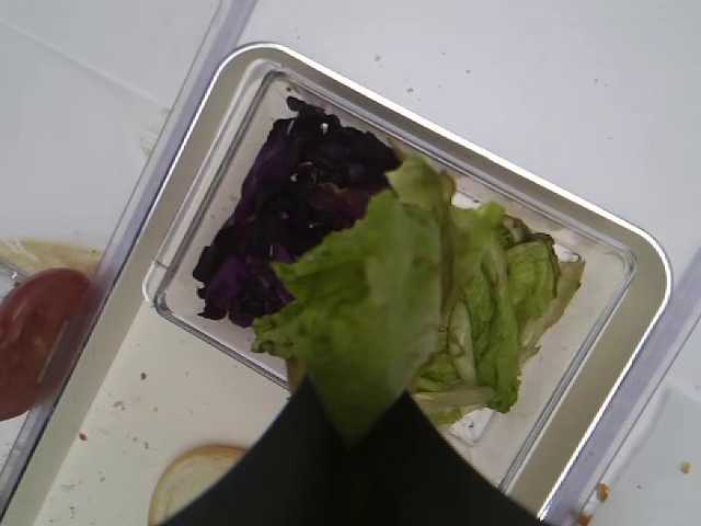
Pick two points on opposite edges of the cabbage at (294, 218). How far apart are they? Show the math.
Actual size: about 11.9 cm
Edge pixels: (236, 324), (346, 126)
Apparent size = sqrt((346 - 236)^2 + (324 - 126)^2) = 227 px
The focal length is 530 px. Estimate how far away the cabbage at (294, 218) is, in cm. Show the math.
Distance from the camera = focal length * actual size / apparent size = 530 * 11.9 / 227 = 27.8 cm
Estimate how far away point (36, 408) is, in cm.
30.1
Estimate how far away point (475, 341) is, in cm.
27.6
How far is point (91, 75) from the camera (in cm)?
31.5
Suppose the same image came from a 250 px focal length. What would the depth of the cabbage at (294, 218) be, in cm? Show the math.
Distance from the camera = focal length * actual size / apparent size = 250 * 11.9 / 227 = 13.1 cm
